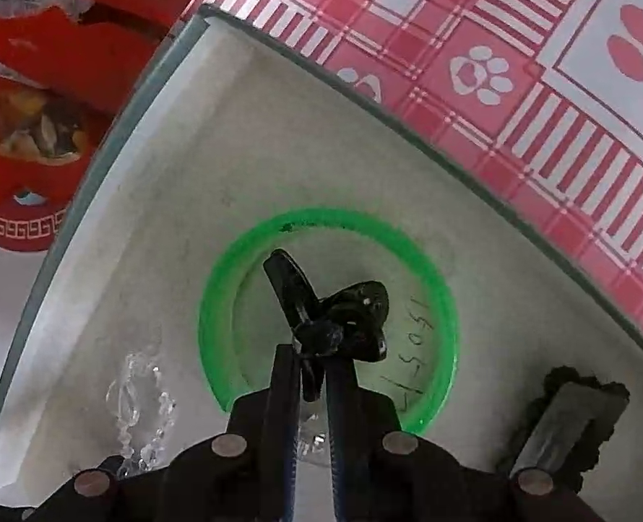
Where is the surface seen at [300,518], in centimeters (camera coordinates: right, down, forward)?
(-0.7, 9.0, 13.7)

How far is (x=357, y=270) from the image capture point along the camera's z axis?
4.92 inches

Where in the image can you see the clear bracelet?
(140,405)

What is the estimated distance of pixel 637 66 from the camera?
101 mm

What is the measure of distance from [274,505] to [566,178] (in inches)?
4.38

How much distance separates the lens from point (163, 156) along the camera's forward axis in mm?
138

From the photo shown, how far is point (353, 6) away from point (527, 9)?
2.26 inches

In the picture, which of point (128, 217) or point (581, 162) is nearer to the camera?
point (581, 162)

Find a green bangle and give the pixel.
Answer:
[219,318]

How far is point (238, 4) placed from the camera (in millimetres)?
127

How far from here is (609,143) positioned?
0.351 ft

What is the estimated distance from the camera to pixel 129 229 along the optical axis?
0.493 feet

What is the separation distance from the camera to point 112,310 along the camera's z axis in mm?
161

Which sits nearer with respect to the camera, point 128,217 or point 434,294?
point 434,294

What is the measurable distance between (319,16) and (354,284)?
0.293 ft

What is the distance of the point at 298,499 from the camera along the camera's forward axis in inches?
5.36

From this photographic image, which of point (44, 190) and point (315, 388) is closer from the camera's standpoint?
point (315, 388)

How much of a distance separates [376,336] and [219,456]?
0.055 meters

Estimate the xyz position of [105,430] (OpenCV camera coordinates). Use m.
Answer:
(-0.092, 0.074, 0.166)
